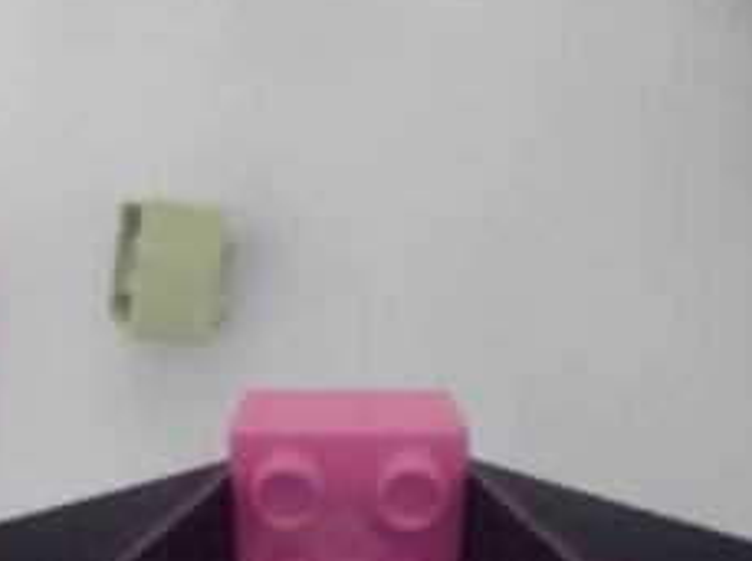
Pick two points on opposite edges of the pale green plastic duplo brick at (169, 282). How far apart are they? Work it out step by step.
True span ≈ 3.1 cm
Edge pixels: (164, 340), (177, 200)
Span in pixels = √((177 - 164)² + (340 - 200)²) = 141 px
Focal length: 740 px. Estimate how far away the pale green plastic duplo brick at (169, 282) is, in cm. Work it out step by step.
Depth = focal length · true span / span in pixels = 740 · 3.1 / 141 = 16.3 cm
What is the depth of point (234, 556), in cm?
9.6
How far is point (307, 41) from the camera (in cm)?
18.9
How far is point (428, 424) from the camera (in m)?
0.096
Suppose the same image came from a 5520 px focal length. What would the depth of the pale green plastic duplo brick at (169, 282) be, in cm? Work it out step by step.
Depth = focal length · true span / span in pixels = 5520 · 3.1 / 141 = 121.4 cm
